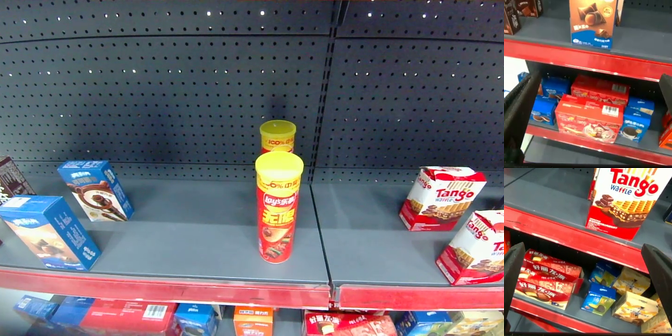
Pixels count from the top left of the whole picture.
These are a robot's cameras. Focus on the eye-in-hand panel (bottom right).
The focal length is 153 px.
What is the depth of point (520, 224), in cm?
30.2
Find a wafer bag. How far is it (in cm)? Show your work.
Location: (627, 196)
Opposite edges: (594, 188), (653, 204)
Size in pixels = √((653 − 594)² + (204 − 188)²) = 61 px
Real size ≈ 10.3 cm
Distance from the camera = focal length × real size ÷ size in pixels = 153 × 10.3 ÷ 61 = 25.8 cm
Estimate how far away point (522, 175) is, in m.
0.408
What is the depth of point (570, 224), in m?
0.298
